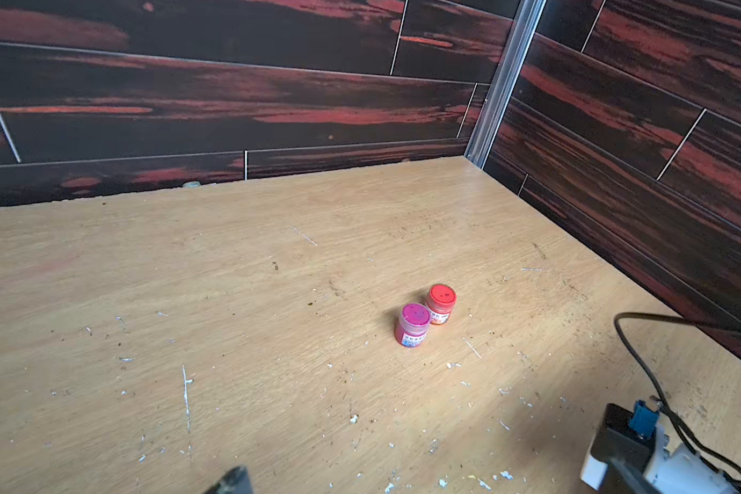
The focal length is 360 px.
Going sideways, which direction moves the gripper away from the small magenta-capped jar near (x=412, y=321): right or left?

right

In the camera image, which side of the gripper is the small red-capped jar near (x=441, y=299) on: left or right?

right

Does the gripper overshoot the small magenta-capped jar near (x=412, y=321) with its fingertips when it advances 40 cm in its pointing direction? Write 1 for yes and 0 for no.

1

